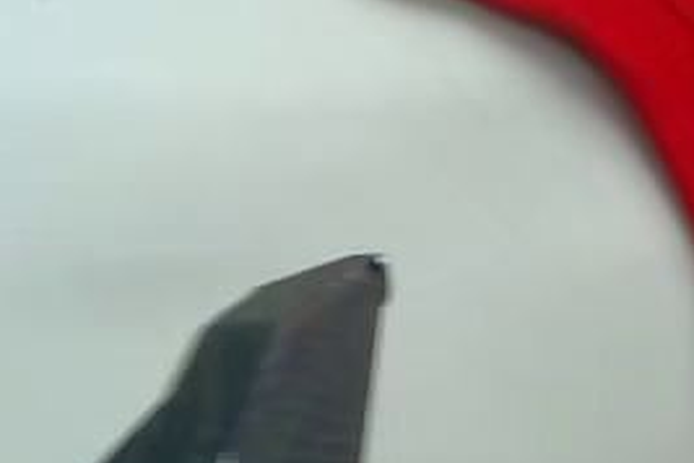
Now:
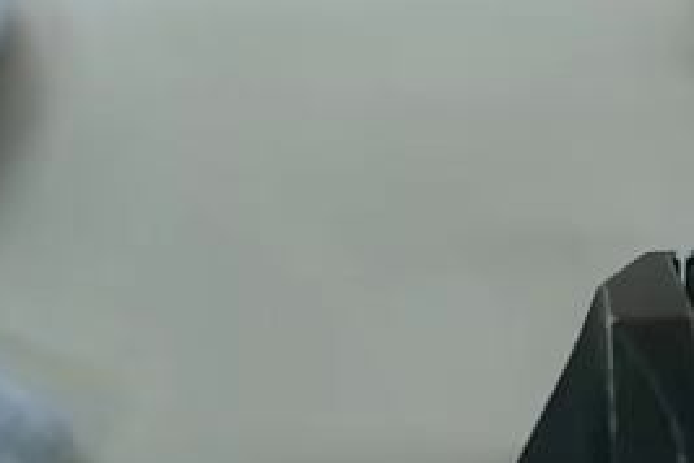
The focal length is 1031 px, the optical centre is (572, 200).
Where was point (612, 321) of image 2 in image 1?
on the gripper
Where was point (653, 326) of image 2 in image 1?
on the gripper
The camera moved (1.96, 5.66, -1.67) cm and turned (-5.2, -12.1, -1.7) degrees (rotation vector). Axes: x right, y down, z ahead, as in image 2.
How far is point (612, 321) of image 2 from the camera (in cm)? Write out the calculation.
In image 1: it moves with the camera, so can't triangulate
Depth by eye ≈ 7.2 cm
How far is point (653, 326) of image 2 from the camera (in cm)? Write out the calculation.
In image 1: it moves with the camera, so can't triangulate
Depth by eye ≈ 7.2 cm
